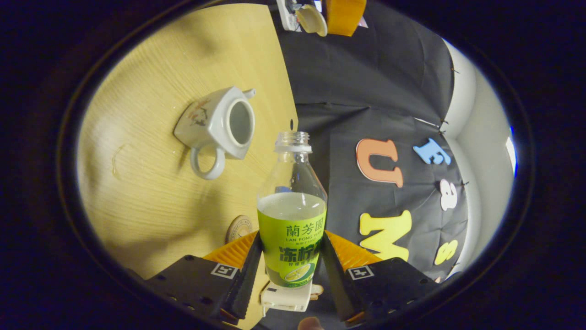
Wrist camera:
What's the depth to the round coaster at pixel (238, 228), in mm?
around 261 millimeters
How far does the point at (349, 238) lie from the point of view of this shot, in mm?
around 549 millimeters
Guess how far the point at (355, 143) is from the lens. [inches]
around 31.9 inches
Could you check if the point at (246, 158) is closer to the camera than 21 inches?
yes
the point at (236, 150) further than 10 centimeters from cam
yes
